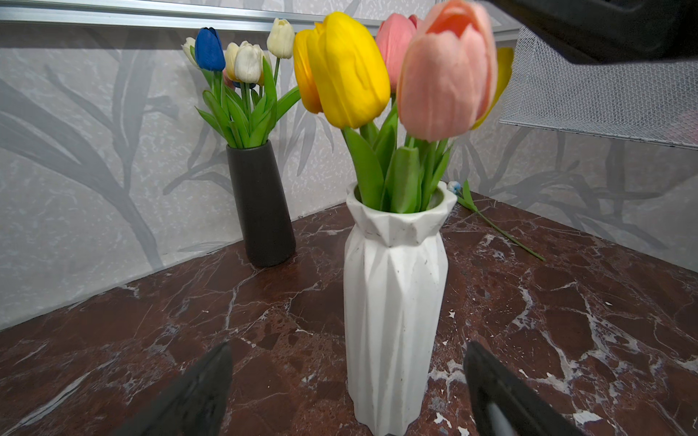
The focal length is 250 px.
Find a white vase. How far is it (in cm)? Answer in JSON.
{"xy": [396, 262], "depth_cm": 15.2}
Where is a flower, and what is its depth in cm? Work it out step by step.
Pixel: (447, 85)
Edge pixels: (403, 60), (496, 82)
Apparent size = √((496 − 403)² + (82 − 60)²) = 96 px
True size ≈ 3.5 cm
Depth = focal length × true size / apparent size = 250 × 3.5 / 96 = 9.1 cm
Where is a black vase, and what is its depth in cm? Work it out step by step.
Pixel: (258, 188)
Edge pixels: (249, 148), (274, 265)
Apparent size = √((274 − 249)² + (265 − 148)²) = 120 px
True size ≈ 20.5 cm
Depth = focal length × true size / apparent size = 250 × 20.5 / 120 = 42.7 cm
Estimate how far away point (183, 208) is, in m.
0.504
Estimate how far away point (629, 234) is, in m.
0.521
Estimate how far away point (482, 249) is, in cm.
49.5
